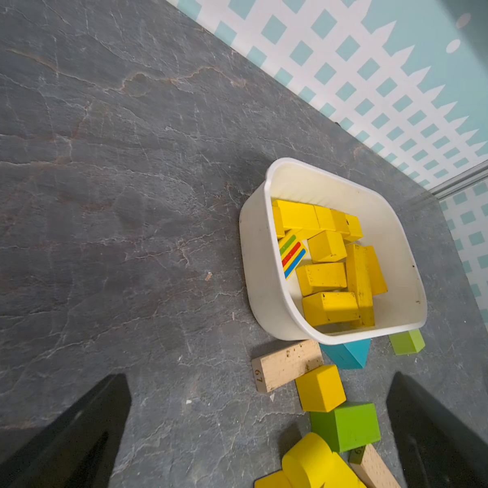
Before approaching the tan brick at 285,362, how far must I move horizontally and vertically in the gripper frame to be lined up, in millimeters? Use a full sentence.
Aligning the claw with the tan brick at 285,362 in the tool frame takes 26 millimetres to the right and 111 millimetres down.
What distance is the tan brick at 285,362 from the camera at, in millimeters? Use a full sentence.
The depth of the tan brick at 285,362 is 238 millimetres.
